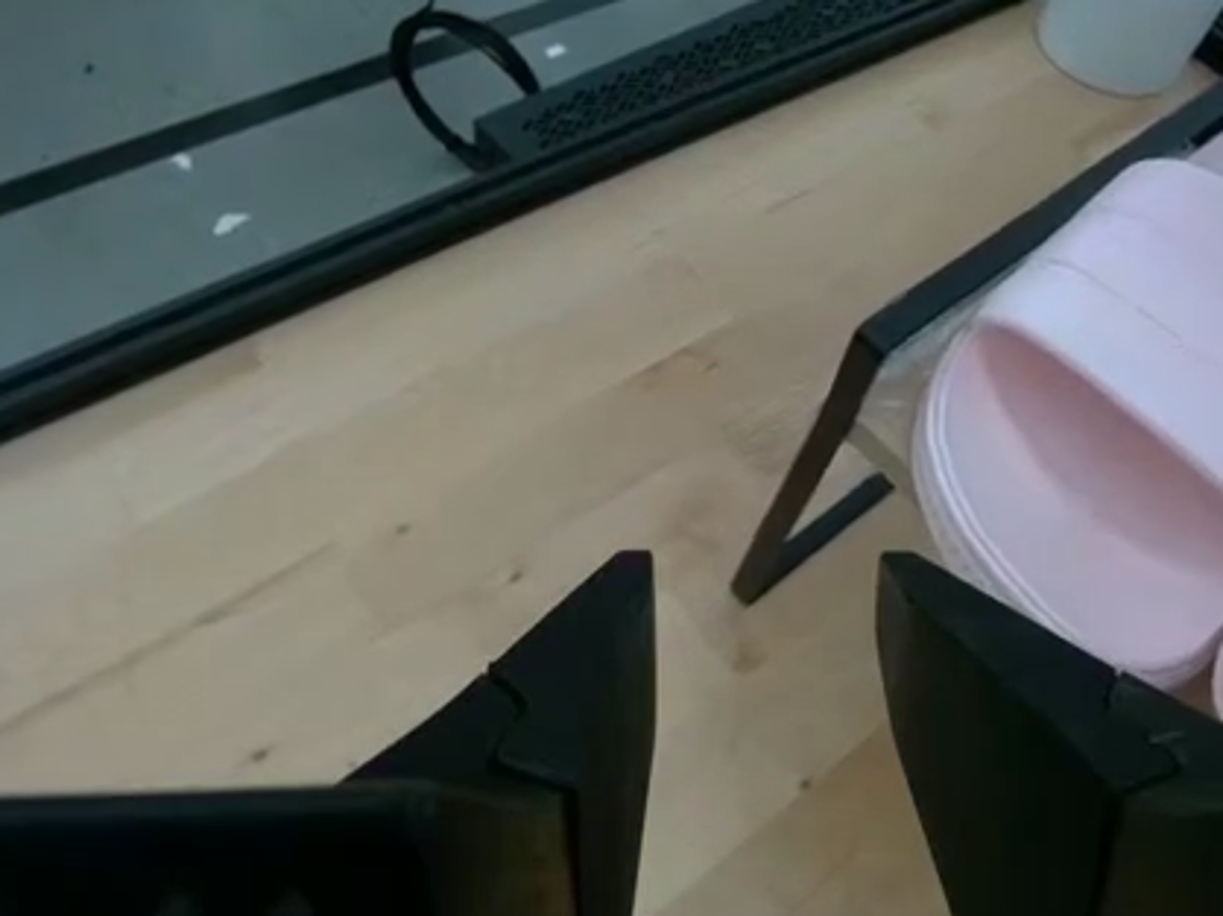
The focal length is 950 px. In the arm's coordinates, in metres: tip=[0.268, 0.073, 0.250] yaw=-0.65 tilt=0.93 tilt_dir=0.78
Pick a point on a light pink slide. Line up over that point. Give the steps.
Light pink slide: pixel (1183, 370)
Where the gripper would land: (578, 875)
Gap right in the image: about 0.122 m
Gap up in the image: about 0.088 m
Image right, in the arm's axes = (cos(yaw), sin(yaw)) = (cos(-0.65), sin(-0.65)) = (0.796, -0.605)
Image up, in the arm's axes = (-sin(yaw), cos(yaw)) = (0.605, 0.796)
Move = gap right * image right + gap up * image up = 0.122 * (0.796, -0.605) + 0.088 * (0.605, 0.796) = (0.150, -0.004) m
Goal = tip + move = (0.268, 0.073) + (0.150, -0.004) = (0.418, 0.069) m
Distance to move = sqrt(0.150^2 + (-0.004)^2) = 0.150 m
Lined up before moving (within 0.02 m)? 0.150 >= 0.02, so no
